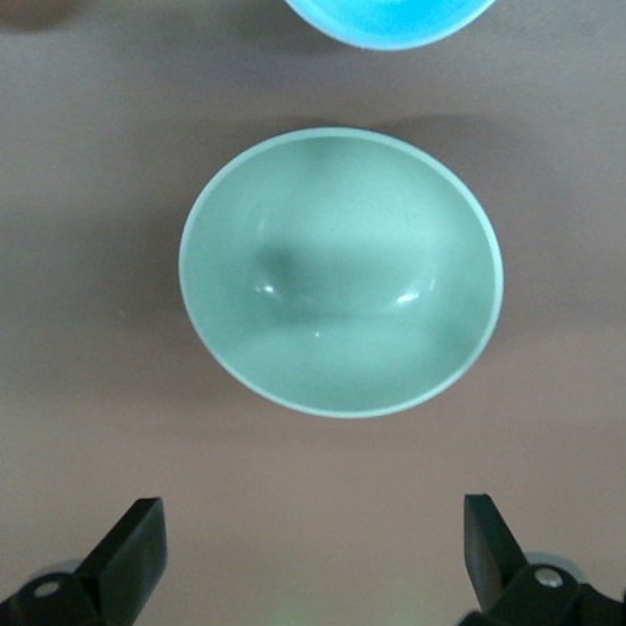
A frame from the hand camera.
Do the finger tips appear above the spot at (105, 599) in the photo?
yes
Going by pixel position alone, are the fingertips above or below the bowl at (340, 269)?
below
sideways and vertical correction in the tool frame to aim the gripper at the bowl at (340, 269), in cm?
right by 0.7cm, up by 7.2cm
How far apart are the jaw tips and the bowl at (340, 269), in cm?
around 12.8cm
